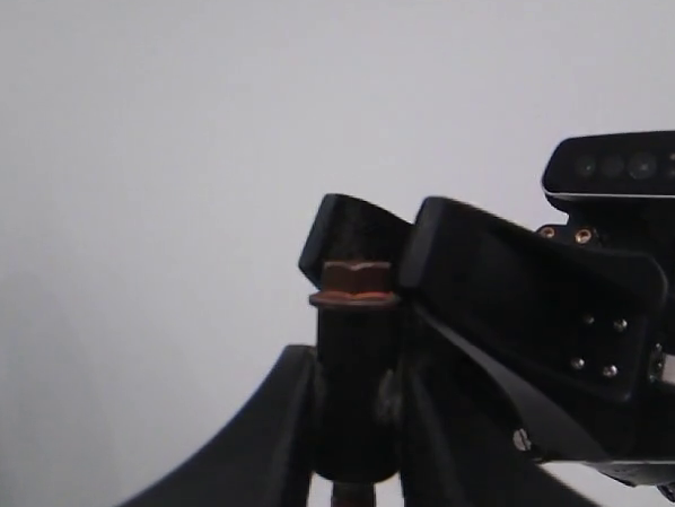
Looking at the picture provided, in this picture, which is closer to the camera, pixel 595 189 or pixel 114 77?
pixel 595 189

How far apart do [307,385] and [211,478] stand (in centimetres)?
3.2

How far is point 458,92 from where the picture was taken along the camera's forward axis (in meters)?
0.712

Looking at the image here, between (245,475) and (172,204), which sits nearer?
(245,475)

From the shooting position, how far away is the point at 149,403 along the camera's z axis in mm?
958

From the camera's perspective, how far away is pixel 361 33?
0.779 metres

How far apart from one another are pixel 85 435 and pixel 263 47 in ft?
2.456

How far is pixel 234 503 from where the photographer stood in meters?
0.065

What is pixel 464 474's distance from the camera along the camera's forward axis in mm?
72

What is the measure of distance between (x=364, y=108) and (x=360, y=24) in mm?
122

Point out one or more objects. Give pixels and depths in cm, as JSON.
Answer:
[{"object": "bolt", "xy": [357, 280], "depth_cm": 10.9}]

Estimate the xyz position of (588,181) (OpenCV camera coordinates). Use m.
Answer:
(0.092, -0.027, 0.203)

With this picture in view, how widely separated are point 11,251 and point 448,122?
0.900 m

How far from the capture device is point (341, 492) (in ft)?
0.365

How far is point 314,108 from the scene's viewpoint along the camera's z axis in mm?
812

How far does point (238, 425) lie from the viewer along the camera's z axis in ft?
0.279

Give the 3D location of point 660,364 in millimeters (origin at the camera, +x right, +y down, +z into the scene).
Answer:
(81, 28, 141)

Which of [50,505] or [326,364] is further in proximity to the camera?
[50,505]
